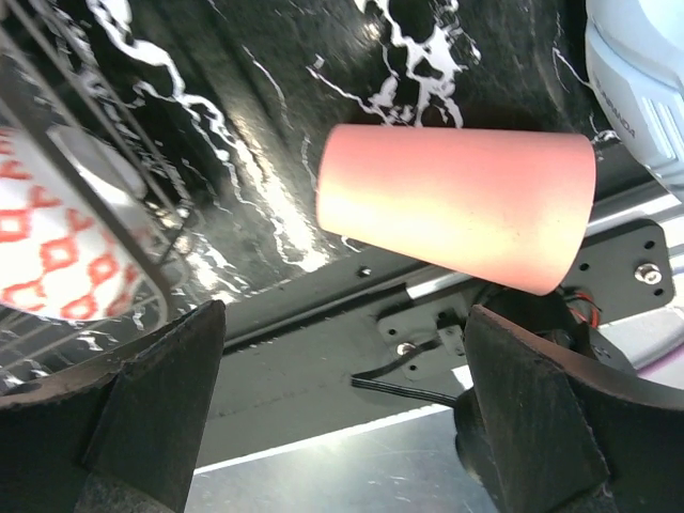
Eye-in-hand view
To place the dish rack near column 32, row 339 at the salmon-pink cup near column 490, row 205, the robot would have to move it horizontally to the right in the image.
Vertical direction of the salmon-pink cup from the dish rack near column 32, row 339 in the frame: up
toward the dish rack near column 32, row 339, the camera-relative depth direction for the salmon-pink cup: farther
